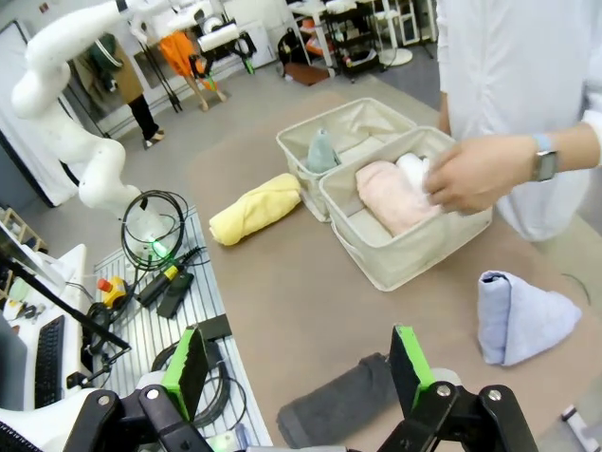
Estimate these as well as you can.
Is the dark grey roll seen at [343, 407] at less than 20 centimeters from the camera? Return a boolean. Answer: False
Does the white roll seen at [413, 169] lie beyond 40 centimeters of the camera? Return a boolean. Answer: True
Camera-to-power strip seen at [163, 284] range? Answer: Approximately 97.5 centimeters.
